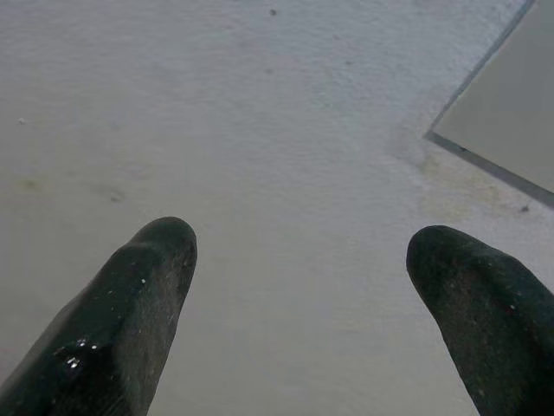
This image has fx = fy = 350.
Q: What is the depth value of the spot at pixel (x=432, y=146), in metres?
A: 0.238 m
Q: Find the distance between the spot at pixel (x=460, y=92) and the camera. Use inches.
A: 8.6 in
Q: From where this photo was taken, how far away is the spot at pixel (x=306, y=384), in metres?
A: 0.398 m
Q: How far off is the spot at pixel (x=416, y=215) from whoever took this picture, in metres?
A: 0.267 m
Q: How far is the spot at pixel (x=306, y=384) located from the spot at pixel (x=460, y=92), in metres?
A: 0.337 m
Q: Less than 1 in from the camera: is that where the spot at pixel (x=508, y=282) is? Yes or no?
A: No
